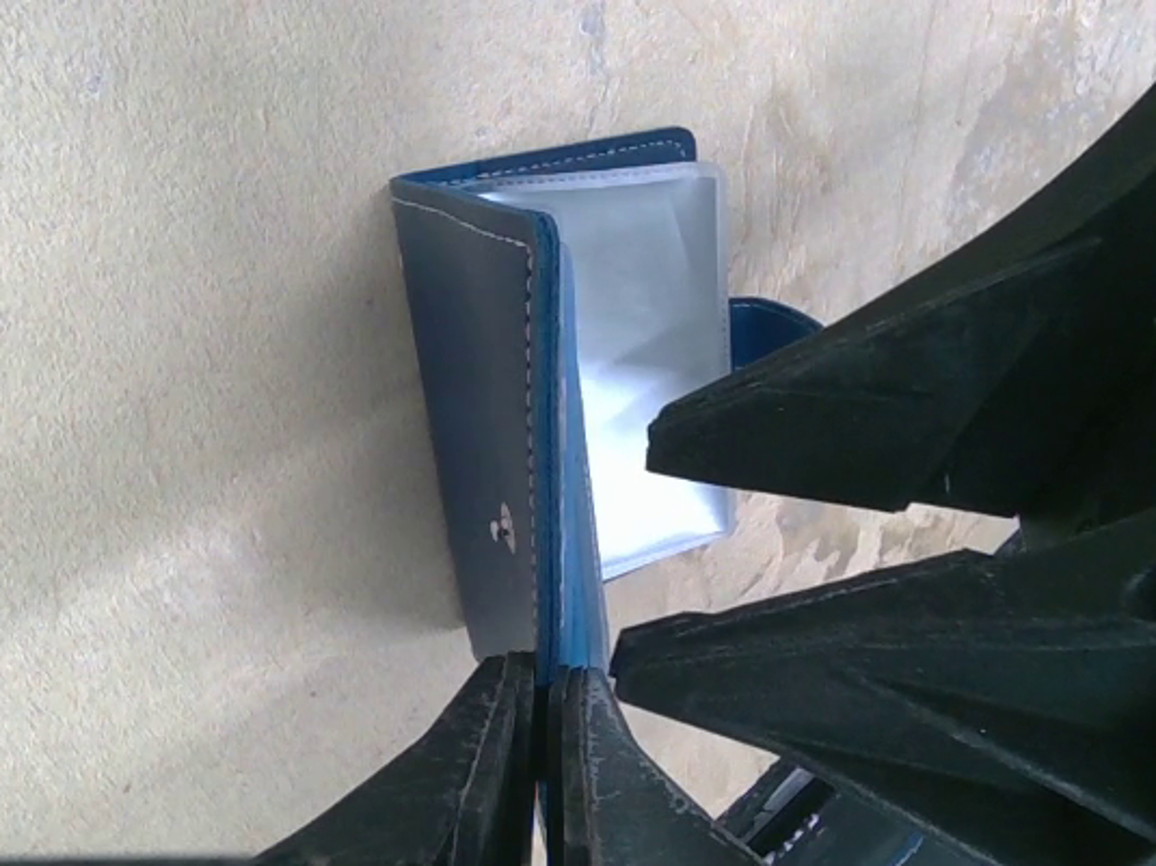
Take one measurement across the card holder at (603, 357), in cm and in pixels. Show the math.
True span ≈ 10.0 cm
Opposite edges: (584, 144), (654, 560)
Span in the image = sqrt((654 - 584)^2 + (560 - 144)^2) = 422 px
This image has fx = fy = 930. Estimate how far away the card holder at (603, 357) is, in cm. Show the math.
Depth = focal length * true span / span in the image = 930 * 10.0 / 422 = 22.0 cm
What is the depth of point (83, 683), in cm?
17.3
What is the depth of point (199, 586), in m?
0.181
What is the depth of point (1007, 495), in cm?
18.5
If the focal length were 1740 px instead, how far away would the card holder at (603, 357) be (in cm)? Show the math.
Depth = focal length * true span / span in the image = 1740 * 10.0 / 422 = 41.2 cm
